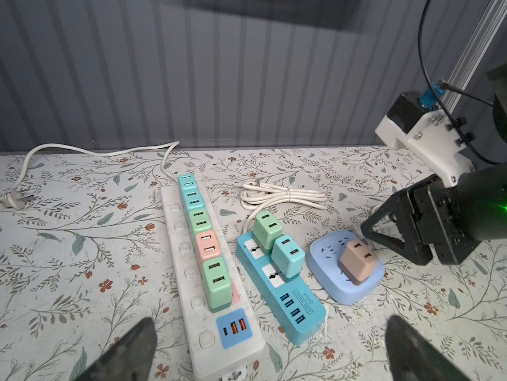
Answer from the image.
Question: How far does the block at x=359, y=261 sit from the gripper fingertips?
Answer: 25.7 cm

Question: Does the white power strip at x=187, y=275 sit on the left-hand side of the gripper in this picture?
Answer: yes

Question: The teal USB strip at x=298, y=313 - right of the hand or not?
Answer: yes

Question: Compute the distance along the gripper's forward axis from the finger tips to the teal USB strip at x=298, y=313.
Answer: 14.4 cm

Question: distance camera the white power strip at x=187, y=275
Answer: 31.5 cm

